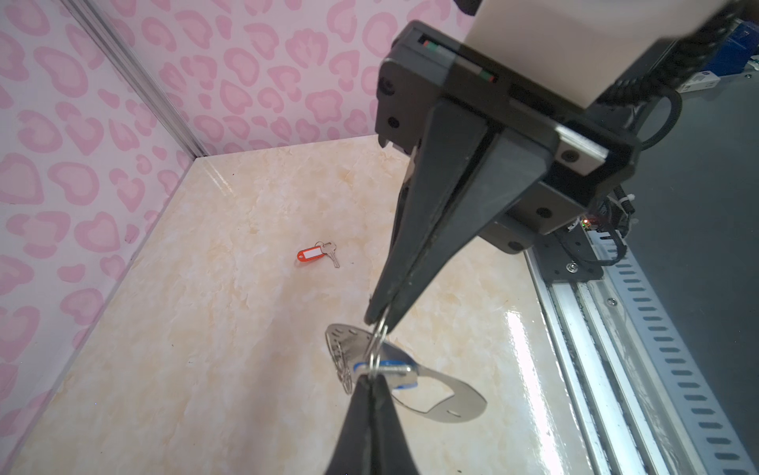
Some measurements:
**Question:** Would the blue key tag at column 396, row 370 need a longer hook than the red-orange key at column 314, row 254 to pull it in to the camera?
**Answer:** no

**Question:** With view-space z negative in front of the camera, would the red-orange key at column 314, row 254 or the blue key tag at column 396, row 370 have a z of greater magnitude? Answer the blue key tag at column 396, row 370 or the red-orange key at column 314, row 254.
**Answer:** the red-orange key

